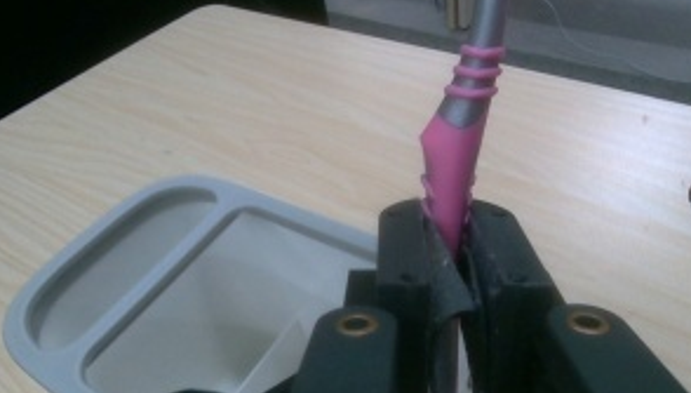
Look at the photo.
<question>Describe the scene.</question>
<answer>A dark gripper holds a slim pink and silver-grey item, which looks like a toothbrush handle, upright above a light wood-grain table. A grey tray with divided compartments sits on the table to the left.</answer>
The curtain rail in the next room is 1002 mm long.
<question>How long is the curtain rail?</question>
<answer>The curtain rail is 1002 mm long.</answer>
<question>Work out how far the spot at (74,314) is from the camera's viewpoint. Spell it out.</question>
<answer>Sixteen centimetres</answer>
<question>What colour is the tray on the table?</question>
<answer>The tray is grey.</answer>
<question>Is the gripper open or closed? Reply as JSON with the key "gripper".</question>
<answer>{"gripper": "closed"}</answer>
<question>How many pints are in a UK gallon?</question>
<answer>There are 8 pints in a UK gallon.</answer>
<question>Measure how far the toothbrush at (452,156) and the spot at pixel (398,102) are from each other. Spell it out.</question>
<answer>Thirty-one centimetres</answer>
